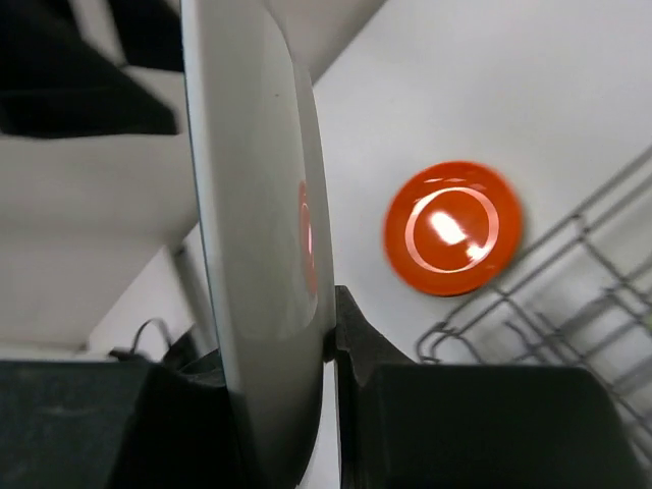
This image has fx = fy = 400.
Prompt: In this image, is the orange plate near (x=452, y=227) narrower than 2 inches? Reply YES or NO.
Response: NO

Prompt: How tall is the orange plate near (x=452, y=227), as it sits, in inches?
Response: About 0.8 inches

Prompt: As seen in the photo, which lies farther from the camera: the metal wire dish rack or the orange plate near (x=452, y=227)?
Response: The orange plate

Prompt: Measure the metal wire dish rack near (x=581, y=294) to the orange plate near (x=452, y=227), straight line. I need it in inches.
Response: About 5.5 inches

